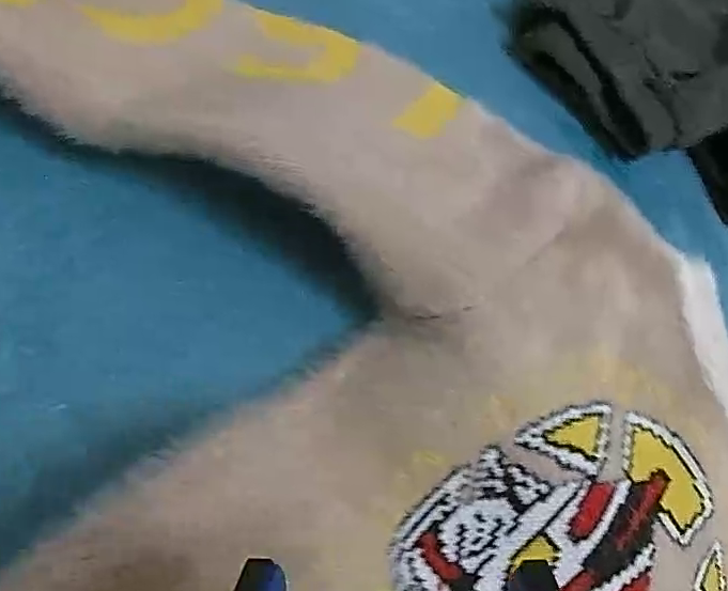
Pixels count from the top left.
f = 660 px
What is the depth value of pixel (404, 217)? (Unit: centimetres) 24.2 cm
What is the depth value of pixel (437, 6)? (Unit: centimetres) 35.8 cm
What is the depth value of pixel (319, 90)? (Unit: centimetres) 26.3 cm
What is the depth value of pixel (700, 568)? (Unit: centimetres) 27.8 cm
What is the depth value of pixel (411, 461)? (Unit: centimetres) 23.1 cm
